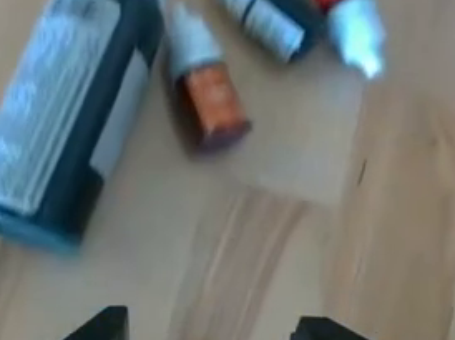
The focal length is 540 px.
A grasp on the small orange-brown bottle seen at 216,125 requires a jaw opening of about 1.8 centimeters.
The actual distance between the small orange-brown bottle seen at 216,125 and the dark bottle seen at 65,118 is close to 5.0 centimeters.
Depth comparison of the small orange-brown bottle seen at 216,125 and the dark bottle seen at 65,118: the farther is the small orange-brown bottle.
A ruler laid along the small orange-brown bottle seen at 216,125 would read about 4.7 centimeters.
